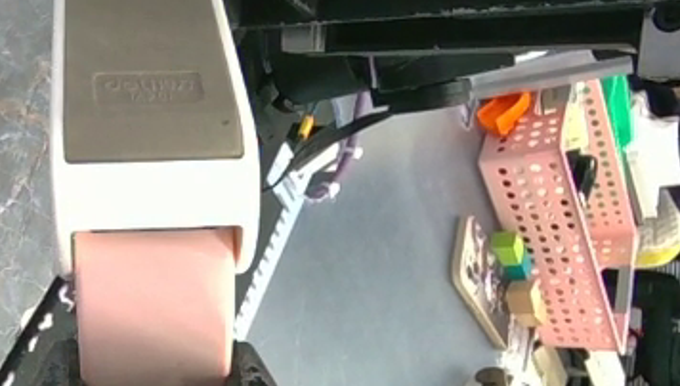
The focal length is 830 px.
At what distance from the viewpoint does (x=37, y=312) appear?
0.34 metres

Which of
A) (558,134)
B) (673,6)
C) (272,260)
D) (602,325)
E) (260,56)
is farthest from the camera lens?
(602,325)

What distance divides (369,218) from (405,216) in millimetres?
67

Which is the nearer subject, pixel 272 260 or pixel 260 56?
pixel 260 56

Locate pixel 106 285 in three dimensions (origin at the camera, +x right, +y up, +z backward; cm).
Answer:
(-3.2, -1.2, -10.8)

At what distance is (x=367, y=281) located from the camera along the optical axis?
2.054 feet

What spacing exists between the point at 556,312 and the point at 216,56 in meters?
0.86

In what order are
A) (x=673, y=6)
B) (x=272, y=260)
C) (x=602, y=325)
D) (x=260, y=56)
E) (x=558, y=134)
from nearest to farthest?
1. (x=673, y=6)
2. (x=260, y=56)
3. (x=272, y=260)
4. (x=558, y=134)
5. (x=602, y=325)

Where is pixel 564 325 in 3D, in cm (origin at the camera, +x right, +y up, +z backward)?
(23.2, -14.4, -93.9)

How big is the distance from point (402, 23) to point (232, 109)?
3.30 inches

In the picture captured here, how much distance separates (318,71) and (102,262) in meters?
0.38

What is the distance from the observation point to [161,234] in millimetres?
109

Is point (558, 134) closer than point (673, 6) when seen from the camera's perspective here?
No

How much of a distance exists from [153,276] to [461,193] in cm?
72.3

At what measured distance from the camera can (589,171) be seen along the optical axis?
3.183ft

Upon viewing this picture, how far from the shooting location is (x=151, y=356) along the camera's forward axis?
0.11 m

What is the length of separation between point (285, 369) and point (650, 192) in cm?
107.2

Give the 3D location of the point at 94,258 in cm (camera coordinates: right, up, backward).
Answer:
(-3.3, -0.9, -10.6)

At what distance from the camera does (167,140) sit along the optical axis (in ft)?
0.35

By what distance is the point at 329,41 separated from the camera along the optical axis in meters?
0.20

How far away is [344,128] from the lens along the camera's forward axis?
0.55 meters

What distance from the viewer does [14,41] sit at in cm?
34.8
